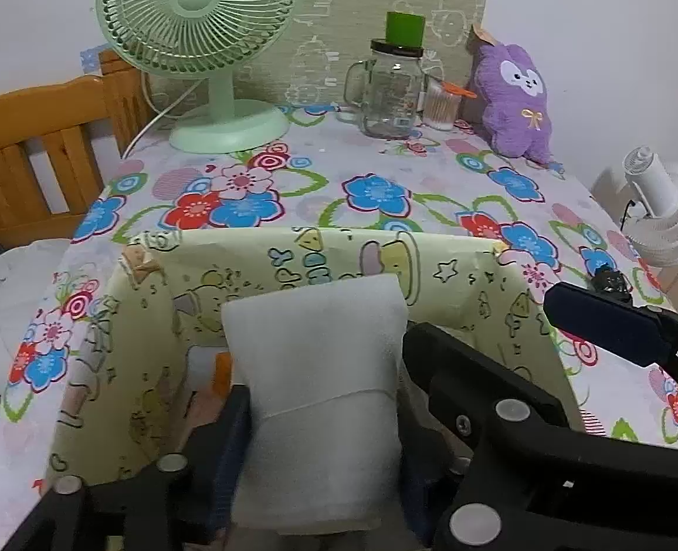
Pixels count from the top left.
- Which sits closer to the camera, point (x=460, y=426) or point (x=46, y=324), in this frame? Answer in JSON.
- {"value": "point (x=460, y=426)"}
- What's the range from the camera to point (x=118, y=25) in centimetres? Answer in JSON.
- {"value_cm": 25.3}
- Need to know if point (x=271, y=436) is further from the camera than point (x=585, y=358). Answer in JSON.
- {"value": false}
- In this picture, how far from the camera is point (x=368, y=454) in centimetres? Answer in JSON.
- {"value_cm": 8.3}
- the camera and point (x=86, y=442) less than 20 cm apart? Answer in JSON.
- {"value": true}
